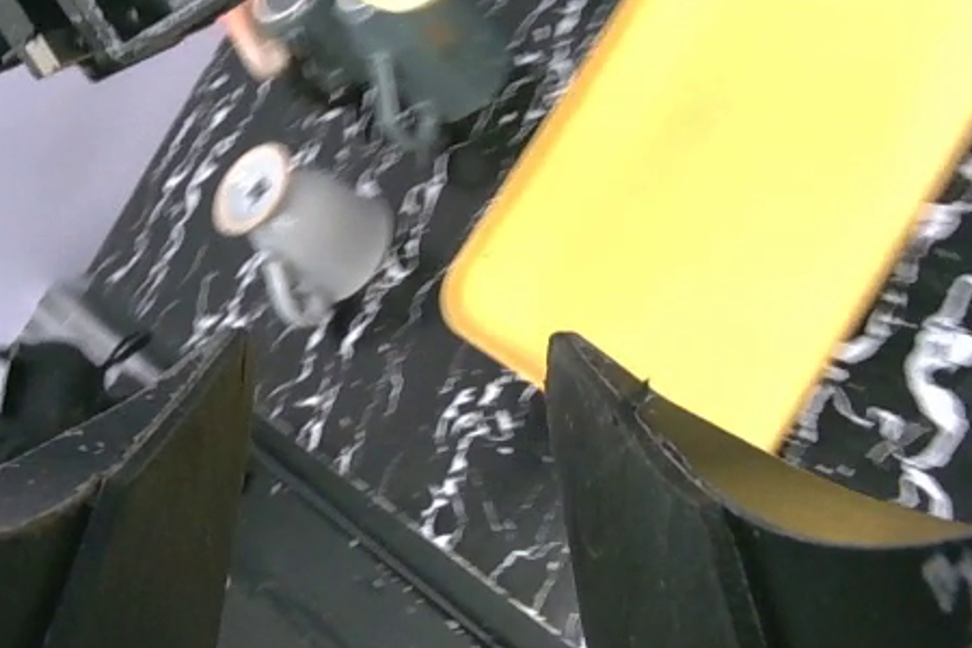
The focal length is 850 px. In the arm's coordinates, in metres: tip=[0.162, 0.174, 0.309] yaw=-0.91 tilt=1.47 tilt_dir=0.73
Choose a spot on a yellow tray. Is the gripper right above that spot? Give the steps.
Yellow tray: at (791, 81)
Going straight down, the gripper lands at: (836, 597)
Gap right in the image: about 0.049 m (measured in the arm's xy plane; from this camera angle, the point appears left of the landing spot)
Gap up in the image: about 0.254 m
Image right, in the arm's axes = (cos(yaw), sin(yaw)) = (cos(-0.91), sin(-0.91)) = (0.614, -0.790)
Image up, in the arm's axes = (-sin(yaw), cos(yaw)) = (0.790, 0.614)
Move = gap right * image right + gap up * image up = 0.049 * (0.614, -0.790) + 0.254 * (0.790, 0.614) = (0.231, 0.117) m
New position = tip + move = (0.162, 0.174) + (0.231, 0.117) = (0.393, 0.291) m
Distance to move = sqrt(0.231^2 + 0.117^2) = 0.259 m
Lined up (within 0.02 m)? 0.259 >= 0.02, so no
